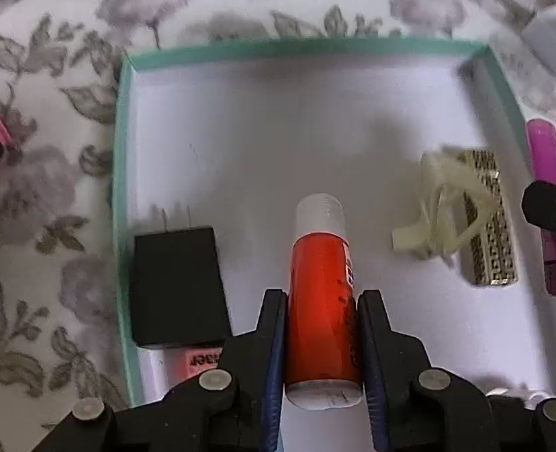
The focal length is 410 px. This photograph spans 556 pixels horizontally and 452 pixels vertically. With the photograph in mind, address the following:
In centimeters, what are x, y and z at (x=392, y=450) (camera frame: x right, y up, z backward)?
(2.0, -4.2, -6.6)

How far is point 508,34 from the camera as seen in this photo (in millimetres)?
273

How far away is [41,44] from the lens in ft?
0.779

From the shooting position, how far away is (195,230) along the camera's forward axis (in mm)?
181

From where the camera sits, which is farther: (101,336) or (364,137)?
(364,137)

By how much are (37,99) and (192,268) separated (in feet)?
0.533

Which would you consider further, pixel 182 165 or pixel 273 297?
pixel 182 165

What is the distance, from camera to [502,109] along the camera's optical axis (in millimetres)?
228

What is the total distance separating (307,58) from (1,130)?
19.2 cm

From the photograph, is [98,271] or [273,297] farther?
[98,271]

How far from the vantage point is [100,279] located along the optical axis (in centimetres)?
19.9

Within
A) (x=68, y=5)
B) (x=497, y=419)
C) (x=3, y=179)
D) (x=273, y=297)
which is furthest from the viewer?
(x=68, y=5)

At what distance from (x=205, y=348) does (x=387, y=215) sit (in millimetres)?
116

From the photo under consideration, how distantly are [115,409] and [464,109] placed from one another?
0.885ft

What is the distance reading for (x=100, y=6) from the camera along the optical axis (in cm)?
25.0

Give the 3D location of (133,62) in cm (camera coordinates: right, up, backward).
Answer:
(-8.2, 8.9, -20.6)

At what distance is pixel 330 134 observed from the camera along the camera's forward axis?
0.228 metres

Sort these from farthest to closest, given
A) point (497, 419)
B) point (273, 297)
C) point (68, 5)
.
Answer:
1. point (68, 5)
2. point (273, 297)
3. point (497, 419)

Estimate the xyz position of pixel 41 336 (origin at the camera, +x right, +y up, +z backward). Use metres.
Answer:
(-0.125, -0.059, -0.187)

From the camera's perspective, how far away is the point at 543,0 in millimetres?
300

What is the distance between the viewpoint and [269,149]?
0.731 feet

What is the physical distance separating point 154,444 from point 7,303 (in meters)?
0.180

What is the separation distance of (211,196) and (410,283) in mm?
112
